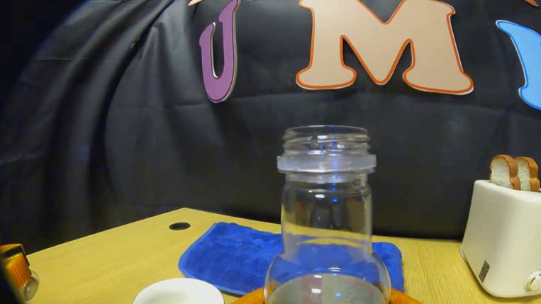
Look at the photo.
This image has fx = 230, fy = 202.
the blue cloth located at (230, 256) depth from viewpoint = 0.314 meters.
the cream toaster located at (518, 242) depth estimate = 0.119 meters.
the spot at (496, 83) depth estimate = 0.281 meters.
